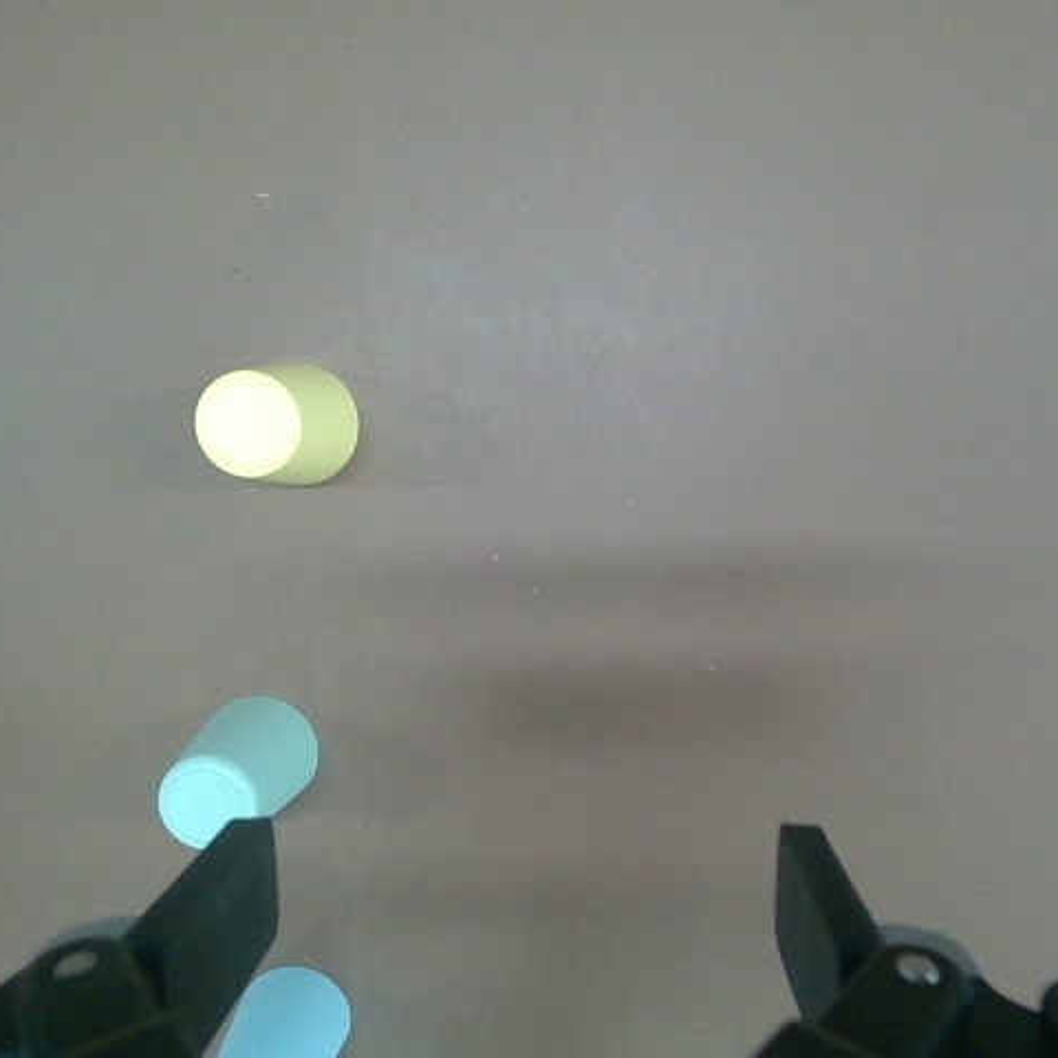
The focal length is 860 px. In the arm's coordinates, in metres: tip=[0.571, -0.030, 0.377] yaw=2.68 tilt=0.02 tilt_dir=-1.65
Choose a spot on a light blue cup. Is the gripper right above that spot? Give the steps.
Light blue cup: pixel (250, 759)
Going straight down, the gripper lands at: (573, 568)
Gap right in the image: about -0.185 m
Gap up in the image: about -0.099 m
Image right, in the arm's axes = (cos(yaw), sin(yaw)) = (cos(2.68), sin(2.68)) = (-0.895, 0.445)
Image up, in the arm's axes = (-sin(yaw), cos(yaw)) = (-0.445, -0.895)
Move = gap right * image right + gap up * image up = -0.185 * (-0.895, 0.445) + (-0.099) * (-0.445, -0.895) = (0.210, 0.006) m
Goal = tip + move = (0.571, -0.030) + (0.210, 0.006) = (0.781, -0.024) m
Length of the move = sqrt(0.210^2 + 0.006^2) = 0.210 m
Lined up (within 0.02 m)? 0.210 >= 0.02, so no
